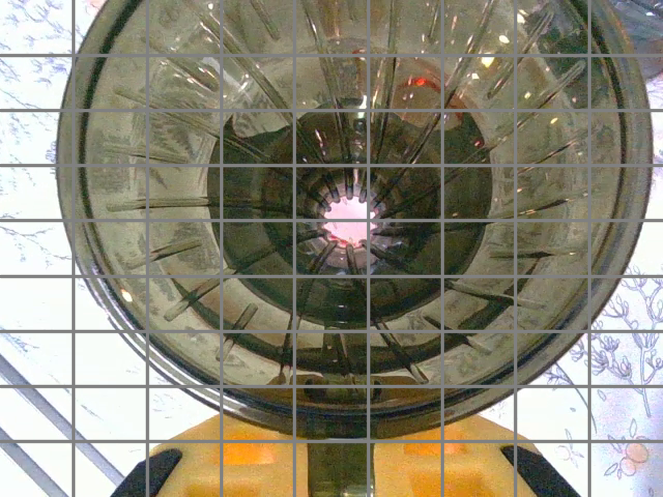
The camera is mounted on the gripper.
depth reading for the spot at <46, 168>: 0.278 metres
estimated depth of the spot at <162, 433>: 0.244 metres
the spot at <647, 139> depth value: 0.078 metres
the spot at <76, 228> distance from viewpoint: 0.077 metres
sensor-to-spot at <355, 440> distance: 0.065 metres
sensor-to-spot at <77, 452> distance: 0.243 metres
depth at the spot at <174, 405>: 0.247 metres
